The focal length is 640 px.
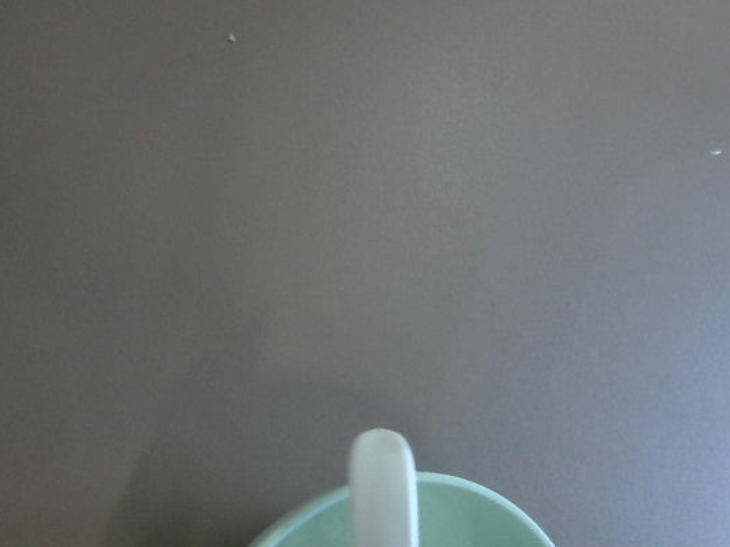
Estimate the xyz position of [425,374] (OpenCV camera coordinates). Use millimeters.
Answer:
(25, 42, 265)

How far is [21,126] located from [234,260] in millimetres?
86

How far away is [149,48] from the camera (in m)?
0.245

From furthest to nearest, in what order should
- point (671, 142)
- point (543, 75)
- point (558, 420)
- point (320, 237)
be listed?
point (671, 142) > point (543, 75) > point (558, 420) > point (320, 237)

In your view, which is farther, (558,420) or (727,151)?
(727,151)

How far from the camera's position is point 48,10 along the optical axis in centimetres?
23.0

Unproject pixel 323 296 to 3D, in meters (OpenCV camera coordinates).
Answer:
(-0.017, 0.009, 0.253)

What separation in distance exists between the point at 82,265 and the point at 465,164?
171 millimetres

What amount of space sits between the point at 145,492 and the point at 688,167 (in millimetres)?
329

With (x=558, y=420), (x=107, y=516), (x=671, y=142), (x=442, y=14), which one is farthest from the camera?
(x=671, y=142)

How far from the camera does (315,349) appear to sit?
24.7cm

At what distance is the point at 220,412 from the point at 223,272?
51mm

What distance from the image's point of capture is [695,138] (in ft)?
1.224

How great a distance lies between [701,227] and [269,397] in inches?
10.44

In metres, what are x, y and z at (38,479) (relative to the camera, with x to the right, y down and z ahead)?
(-0.104, 0.065, 0.199)

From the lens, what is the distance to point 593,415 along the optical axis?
29.7 cm

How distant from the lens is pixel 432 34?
1.001 feet

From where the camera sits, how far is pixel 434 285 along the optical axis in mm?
275

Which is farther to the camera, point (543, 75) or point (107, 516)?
point (543, 75)

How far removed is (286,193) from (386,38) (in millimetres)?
94

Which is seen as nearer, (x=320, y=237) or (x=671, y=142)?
(x=320, y=237)

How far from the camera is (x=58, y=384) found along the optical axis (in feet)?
0.679

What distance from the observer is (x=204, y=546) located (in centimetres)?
21.5
